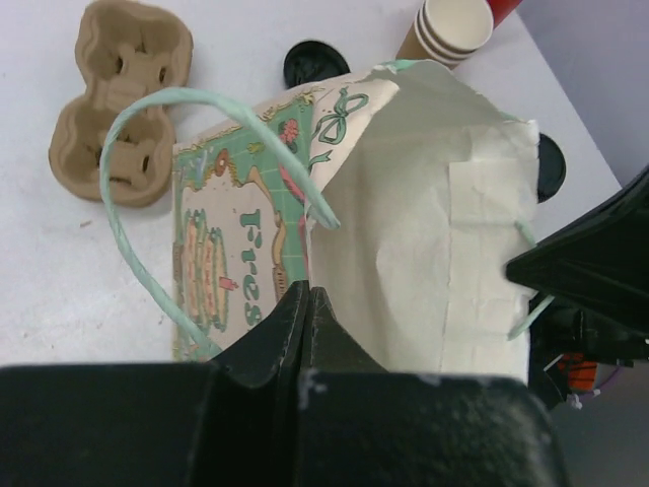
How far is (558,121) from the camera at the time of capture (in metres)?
0.626

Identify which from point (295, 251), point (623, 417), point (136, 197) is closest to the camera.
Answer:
point (295, 251)

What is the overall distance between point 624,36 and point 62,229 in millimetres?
789

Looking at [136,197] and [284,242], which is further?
[136,197]

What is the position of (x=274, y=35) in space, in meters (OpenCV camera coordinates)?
(-0.063, -0.279, 0.519)

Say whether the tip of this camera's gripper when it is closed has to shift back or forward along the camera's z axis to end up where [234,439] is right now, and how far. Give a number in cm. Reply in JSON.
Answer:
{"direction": "back", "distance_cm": 10.3}

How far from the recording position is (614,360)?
443 mm

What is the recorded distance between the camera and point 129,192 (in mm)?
380

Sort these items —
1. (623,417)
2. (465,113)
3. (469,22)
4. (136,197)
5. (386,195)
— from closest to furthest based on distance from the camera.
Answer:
1. (465,113)
2. (386,195)
3. (136,197)
4. (469,22)
5. (623,417)

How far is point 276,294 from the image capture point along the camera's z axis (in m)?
0.193

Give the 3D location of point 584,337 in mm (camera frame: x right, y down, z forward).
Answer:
(316, 108, 476)

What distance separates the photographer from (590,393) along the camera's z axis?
55.7 cm

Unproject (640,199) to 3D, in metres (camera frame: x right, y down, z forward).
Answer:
(0.139, -0.021, 0.172)

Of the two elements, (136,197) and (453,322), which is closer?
(453,322)

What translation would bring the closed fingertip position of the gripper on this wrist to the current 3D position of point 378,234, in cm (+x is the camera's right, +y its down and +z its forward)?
(4.6, -2.7, 14.0)

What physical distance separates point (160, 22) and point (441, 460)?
0.496 metres

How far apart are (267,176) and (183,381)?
0.566ft

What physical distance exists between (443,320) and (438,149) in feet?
0.377

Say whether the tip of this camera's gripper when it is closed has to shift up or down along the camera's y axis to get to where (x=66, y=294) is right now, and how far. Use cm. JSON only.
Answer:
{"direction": "down", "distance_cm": 3.1}

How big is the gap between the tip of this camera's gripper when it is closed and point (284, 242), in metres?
0.046

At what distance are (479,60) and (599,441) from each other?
1.903 ft

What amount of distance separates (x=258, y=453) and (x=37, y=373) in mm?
34

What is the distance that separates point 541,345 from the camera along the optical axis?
537 millimetres

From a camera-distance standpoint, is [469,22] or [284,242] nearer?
[284,242]

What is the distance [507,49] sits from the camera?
62.4 centimetres

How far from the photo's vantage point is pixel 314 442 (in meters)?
0.030

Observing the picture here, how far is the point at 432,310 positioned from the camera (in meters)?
0.277
